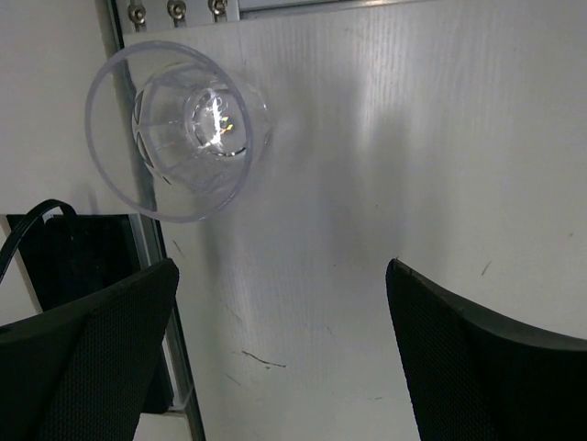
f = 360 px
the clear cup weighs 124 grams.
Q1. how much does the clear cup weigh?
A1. 124 grams

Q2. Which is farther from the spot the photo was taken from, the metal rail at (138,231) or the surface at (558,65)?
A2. metal rail at (138,231)

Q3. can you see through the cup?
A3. yes, it's clear

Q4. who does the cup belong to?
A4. can't tell from the photo

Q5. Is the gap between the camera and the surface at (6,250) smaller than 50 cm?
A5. yes

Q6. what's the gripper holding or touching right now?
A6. it doesn't seem to be holding anything, as there's just empty space between its fingers.

